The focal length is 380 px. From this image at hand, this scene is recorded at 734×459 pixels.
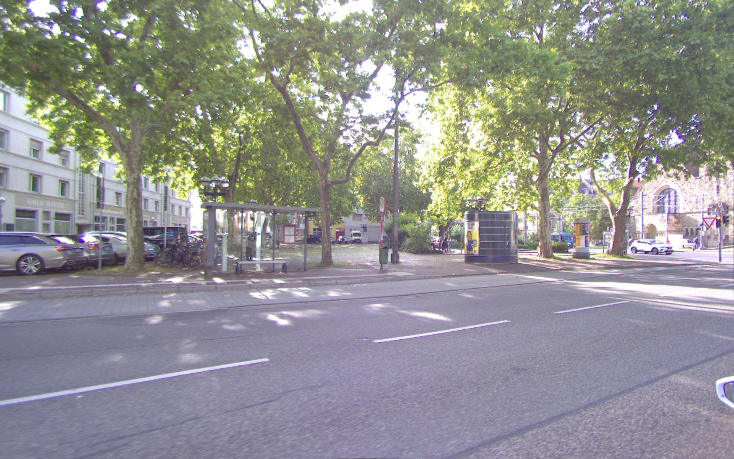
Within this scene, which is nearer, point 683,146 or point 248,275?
point 248,275

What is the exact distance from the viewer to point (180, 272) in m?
13.3

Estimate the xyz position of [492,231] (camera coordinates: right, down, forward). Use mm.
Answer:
(6539, -60, 20119)

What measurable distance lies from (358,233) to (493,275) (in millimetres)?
60566

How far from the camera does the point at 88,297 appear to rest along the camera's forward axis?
896 cm

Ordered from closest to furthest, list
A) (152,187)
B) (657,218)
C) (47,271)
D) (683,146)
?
(47,271) < (683,146) < (152,187) < (657,218)

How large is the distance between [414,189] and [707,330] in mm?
62019

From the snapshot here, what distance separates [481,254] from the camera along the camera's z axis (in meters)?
20.1

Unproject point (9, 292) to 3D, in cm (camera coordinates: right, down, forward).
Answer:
(-850, 136, 888)

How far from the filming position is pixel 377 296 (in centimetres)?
990

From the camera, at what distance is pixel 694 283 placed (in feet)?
39.7

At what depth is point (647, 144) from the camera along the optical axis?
3057cm

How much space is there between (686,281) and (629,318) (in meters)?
8.34

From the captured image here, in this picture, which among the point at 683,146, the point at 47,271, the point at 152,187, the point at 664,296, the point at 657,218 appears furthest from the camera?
the point at 657,218

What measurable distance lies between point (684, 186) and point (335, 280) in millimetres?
89706

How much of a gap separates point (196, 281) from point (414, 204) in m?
58.2

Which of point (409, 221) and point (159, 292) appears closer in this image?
point (159, 292)

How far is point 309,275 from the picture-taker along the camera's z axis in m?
13.3

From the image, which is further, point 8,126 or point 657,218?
point 657,218

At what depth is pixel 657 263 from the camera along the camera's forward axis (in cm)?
2163

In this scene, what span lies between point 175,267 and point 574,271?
17005 millimetres

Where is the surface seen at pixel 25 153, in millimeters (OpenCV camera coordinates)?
(-30273, -6634, 33079)

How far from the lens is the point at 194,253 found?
1655 centimetres
